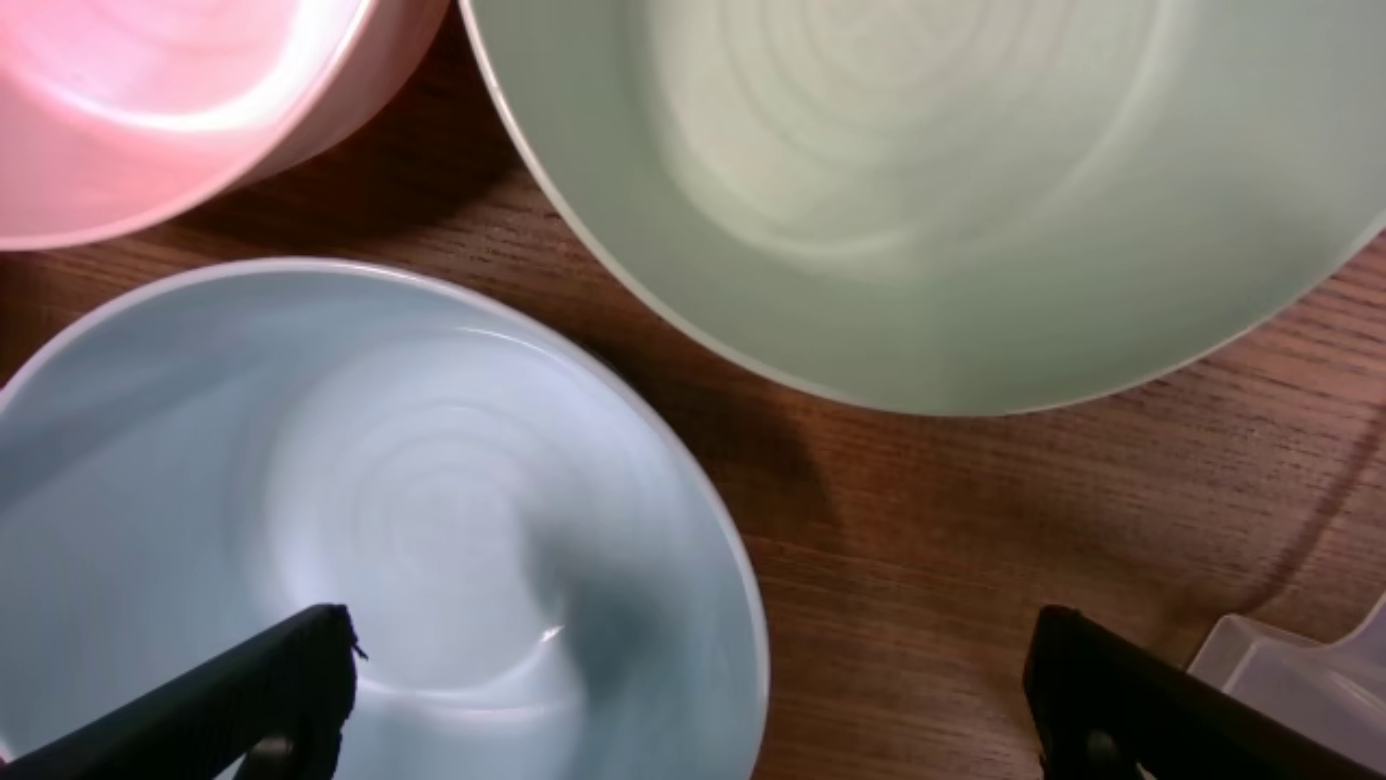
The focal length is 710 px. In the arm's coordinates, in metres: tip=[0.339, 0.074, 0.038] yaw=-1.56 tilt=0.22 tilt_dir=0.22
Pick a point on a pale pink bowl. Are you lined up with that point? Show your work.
Pale pink bowl: pixel (170, 96)
Going straight down, the gripper lands at: (695, 564)
Error right in the picture ~ -0.097 m
Error up in the picture ~ 0.076 m
Picture right, in the arm's axes = (cos(yaw), sin(yaw)) = (cos(-1.56), sin(-1.56)) = (0.011, -1.000)
Picture up, in the arm's axes = (-sin(yaw), cos(yaw)) = (1.000, 0.011)
Move = error right * picture right + error up * picture up = -0.097 * (0.011, -1.000) + 0.076 * (1.000, 0.011) = (0.075, 0.098) m
Goal = tip + move = (0.339, 0.074) + (0.075, 0.098) = (0.414, 0.172) m
Distance to move = sqrt(0.075**2 + 0.098**2) = 0.123 m
Lined up (within 0.02 m)? 0.123 >= 0.02, so no
